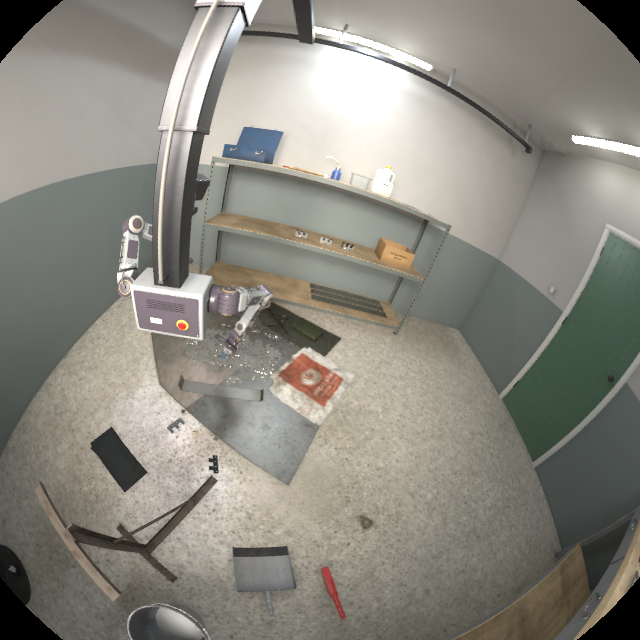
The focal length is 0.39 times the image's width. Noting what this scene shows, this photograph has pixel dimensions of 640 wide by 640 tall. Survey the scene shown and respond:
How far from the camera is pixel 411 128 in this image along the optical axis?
169.0cm

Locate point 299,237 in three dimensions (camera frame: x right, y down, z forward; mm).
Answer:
(-173, -697, 2008)

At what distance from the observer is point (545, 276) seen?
1.707 meters

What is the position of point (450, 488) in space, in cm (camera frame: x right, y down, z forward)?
(82.0, 105.9, 115.0)

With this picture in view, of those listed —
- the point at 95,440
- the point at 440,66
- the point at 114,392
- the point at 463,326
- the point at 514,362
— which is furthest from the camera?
the point at 463,326

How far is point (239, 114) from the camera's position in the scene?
1610 millimetres

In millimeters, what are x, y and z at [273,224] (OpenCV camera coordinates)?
(-431, -885, 2151)

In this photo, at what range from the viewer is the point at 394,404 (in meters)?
1.658

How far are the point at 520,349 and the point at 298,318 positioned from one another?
2264 mm

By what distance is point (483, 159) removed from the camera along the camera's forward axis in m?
1.775

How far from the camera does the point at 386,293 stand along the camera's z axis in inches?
106.62

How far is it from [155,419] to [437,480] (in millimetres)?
1688

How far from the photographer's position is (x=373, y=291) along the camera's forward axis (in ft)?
8.838

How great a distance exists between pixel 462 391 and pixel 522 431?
0.793 m

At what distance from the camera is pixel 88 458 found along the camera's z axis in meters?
0.700

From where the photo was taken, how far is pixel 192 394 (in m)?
1.267

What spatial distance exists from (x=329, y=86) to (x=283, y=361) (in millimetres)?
2378

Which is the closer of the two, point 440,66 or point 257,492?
point 257,492

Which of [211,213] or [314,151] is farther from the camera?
[211,213]

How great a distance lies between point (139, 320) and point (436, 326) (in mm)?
3021

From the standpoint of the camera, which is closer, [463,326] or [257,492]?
[257,492]

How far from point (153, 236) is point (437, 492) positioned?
1867mm

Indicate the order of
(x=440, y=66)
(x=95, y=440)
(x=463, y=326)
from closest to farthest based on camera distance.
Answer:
(x=95, y=440) < (x=440, y=66) < (x=463, y=326)
